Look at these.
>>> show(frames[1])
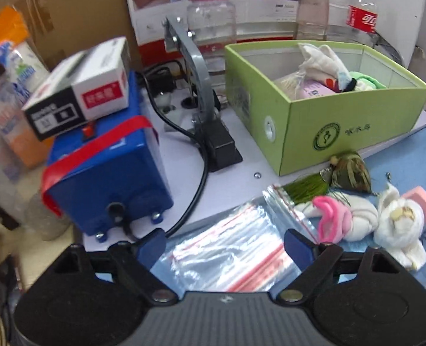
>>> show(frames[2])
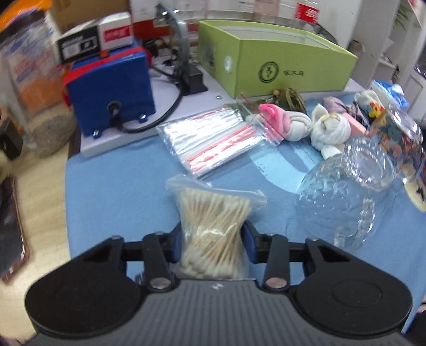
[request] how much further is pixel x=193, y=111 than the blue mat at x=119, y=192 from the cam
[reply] 57 mm, approximately.
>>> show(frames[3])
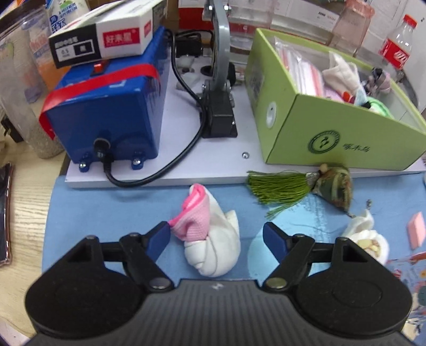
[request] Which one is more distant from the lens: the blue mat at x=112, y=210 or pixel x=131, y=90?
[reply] The blue mat at x=112, y=210, I'd say.
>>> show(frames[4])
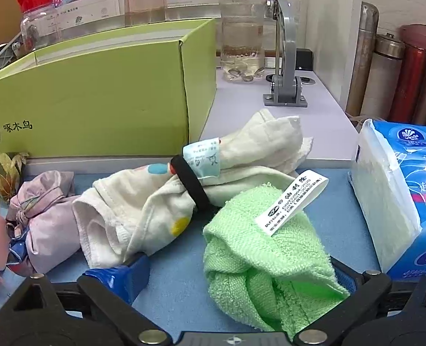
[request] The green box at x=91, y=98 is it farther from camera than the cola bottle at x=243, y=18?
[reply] no
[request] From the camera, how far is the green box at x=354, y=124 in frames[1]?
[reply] 186 mm.
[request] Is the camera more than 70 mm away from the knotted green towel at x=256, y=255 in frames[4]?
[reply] yes
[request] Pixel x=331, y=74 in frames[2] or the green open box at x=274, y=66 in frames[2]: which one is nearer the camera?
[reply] The green open box at x=274, y=66 in frames[2] is in front.
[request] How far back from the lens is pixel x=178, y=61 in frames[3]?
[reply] Looks like 266 mm.
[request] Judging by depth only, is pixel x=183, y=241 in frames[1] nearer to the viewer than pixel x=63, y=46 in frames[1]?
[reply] yes
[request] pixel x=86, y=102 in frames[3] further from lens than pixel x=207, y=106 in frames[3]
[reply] no
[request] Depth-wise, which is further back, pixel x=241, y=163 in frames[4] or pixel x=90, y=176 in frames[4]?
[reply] Pixel x=90, y=176 in frames[4] is the farther one.
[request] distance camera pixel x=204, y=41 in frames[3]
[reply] Around 281 mm.
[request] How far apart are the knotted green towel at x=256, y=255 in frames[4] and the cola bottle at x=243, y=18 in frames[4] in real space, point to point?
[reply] About 284 mm.
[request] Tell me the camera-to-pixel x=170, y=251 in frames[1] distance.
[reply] 184 mm from the camera.
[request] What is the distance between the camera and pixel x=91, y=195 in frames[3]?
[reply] Close to 169 mm.
